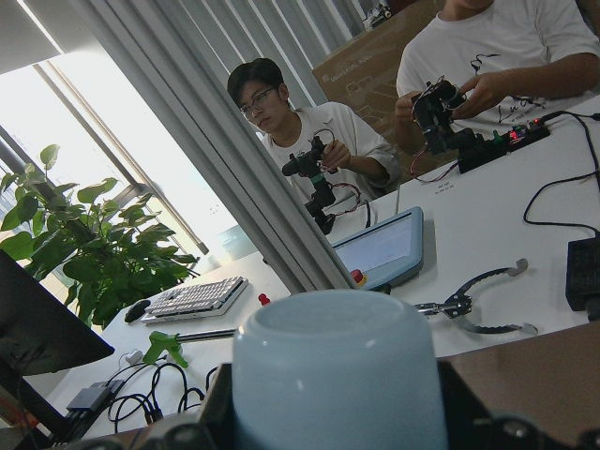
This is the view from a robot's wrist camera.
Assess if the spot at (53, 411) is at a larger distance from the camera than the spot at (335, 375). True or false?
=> true
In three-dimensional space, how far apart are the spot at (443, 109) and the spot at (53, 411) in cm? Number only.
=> 119.7
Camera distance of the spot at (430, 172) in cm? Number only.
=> 108.9
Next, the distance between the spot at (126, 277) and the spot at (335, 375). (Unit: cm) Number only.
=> 285.1
